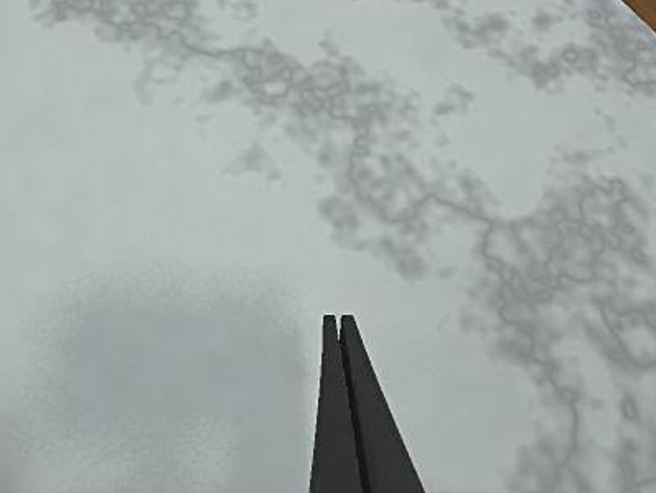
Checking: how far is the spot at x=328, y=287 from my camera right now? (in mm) 165 millimetres, roughly.
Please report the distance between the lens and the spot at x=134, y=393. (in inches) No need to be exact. The depth is 6 inches.
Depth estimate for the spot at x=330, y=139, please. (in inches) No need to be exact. It's 7 inches away.
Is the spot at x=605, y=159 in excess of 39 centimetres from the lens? No.
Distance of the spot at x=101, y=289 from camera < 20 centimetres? Yes.
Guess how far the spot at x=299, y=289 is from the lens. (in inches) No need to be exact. Roughly 6 inches from the viewpoint.
